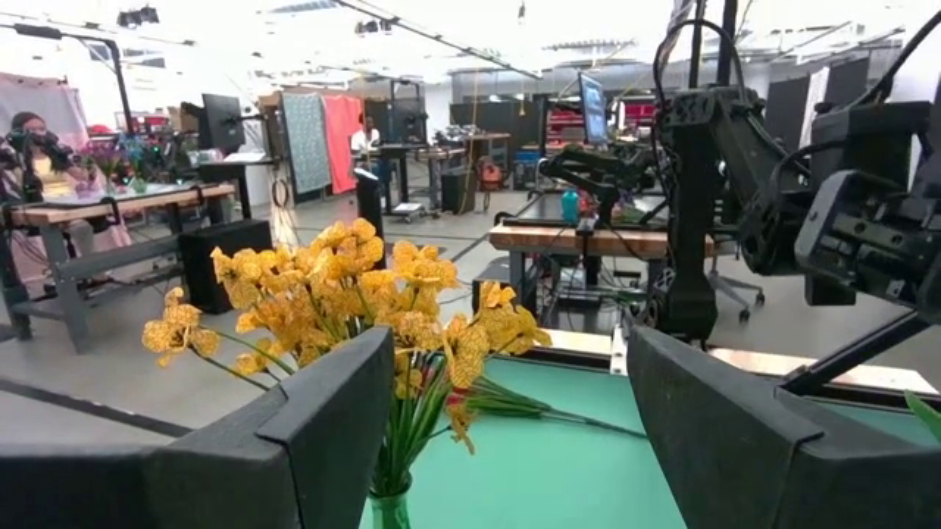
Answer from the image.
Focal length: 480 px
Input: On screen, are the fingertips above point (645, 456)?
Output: yes
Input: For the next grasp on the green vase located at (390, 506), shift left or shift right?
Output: left
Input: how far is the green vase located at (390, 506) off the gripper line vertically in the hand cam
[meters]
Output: 0.222 down
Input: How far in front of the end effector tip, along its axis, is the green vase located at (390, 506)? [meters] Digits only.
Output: 0.166
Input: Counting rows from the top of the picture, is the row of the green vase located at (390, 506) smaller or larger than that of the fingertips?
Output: larger
